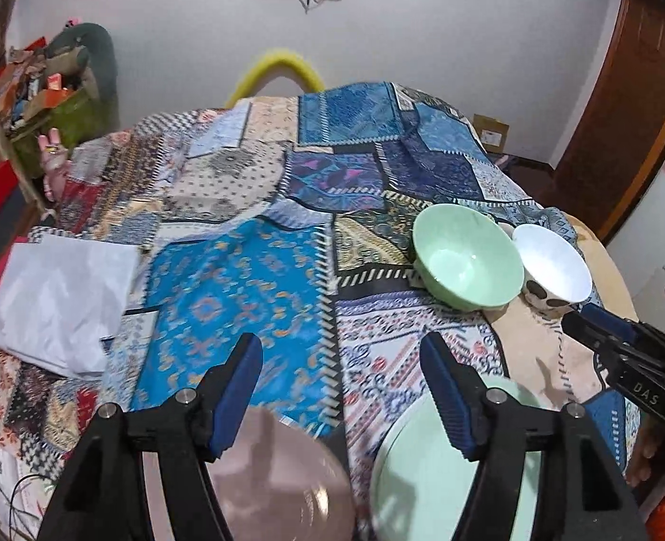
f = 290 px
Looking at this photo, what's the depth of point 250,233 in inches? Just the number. 13.6
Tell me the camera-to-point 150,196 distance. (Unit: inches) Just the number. 24.1
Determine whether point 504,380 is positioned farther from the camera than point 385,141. no
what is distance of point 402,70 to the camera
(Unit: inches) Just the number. 49.3
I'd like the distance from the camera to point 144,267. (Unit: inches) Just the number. 14.0
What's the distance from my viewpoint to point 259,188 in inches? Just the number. 20.0
